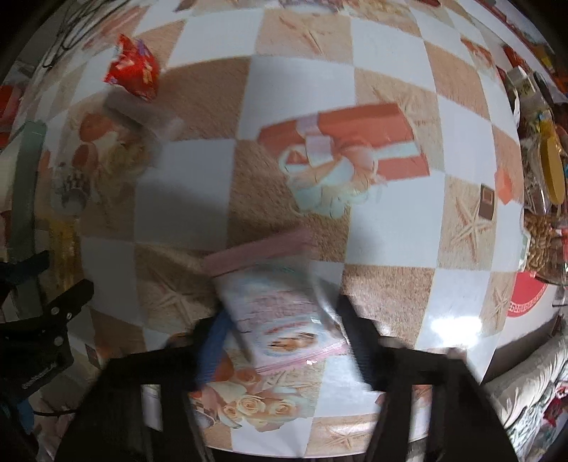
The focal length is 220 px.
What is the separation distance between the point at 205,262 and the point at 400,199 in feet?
0.40

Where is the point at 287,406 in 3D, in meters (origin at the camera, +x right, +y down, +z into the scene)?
(0.001, 0.130, 0.140)

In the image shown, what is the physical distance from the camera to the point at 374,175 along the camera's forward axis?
119mm

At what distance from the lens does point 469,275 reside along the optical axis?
12.7cm

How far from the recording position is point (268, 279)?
0.11 m

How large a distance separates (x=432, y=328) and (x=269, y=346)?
12.4cm

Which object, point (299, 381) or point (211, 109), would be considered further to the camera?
point (299, 381)

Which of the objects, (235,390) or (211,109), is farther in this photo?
(235,390)

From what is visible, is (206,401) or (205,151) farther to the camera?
(206,401)

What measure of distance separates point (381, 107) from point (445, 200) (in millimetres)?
76

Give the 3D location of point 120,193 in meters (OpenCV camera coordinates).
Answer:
(-0.117, -0.034, 0.119)

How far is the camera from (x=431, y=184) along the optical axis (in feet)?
0.39

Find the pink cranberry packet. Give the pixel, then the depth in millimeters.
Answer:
(280, 306), 109 millimeters

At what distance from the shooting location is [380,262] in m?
0.13

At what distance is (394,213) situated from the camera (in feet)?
0.40

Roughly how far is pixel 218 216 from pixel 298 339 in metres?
0.08

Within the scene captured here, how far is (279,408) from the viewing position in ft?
0.46

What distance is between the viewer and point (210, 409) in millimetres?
140
